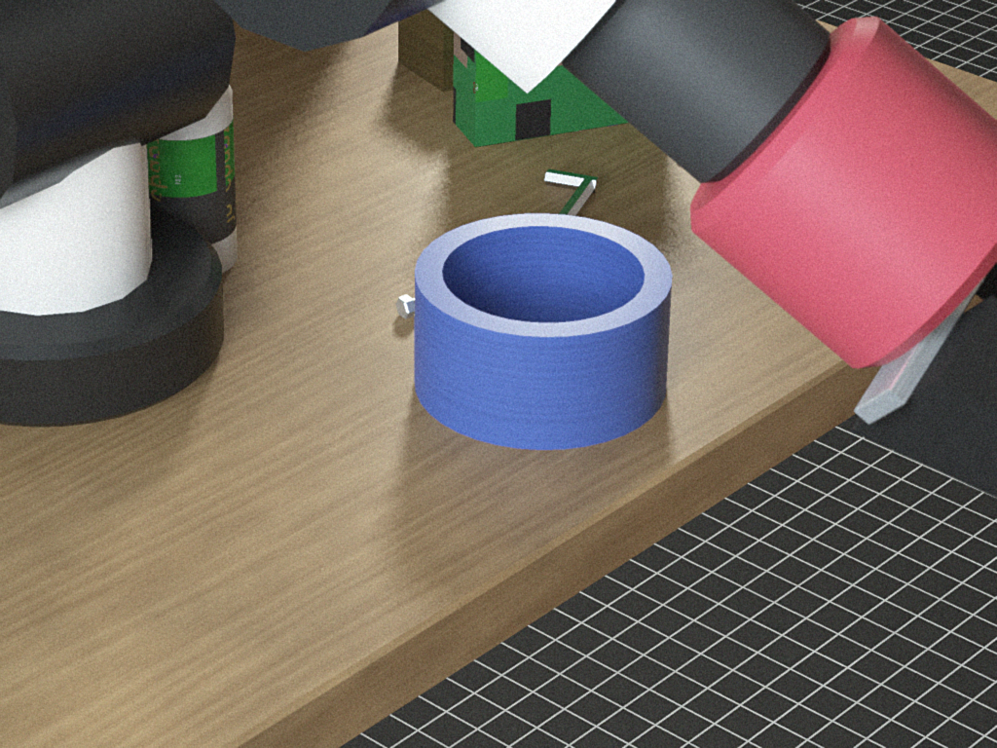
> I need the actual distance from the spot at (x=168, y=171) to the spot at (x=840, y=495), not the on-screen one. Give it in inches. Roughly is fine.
They're about 43 in apart.
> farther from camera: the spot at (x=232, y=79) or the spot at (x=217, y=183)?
The spot at (x=232, y=79) is the more distant one.
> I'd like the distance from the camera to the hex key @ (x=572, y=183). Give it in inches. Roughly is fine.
Roughly 50 in from the viewpoint.
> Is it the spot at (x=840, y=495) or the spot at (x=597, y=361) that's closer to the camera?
The spot at (x=597, y=361).
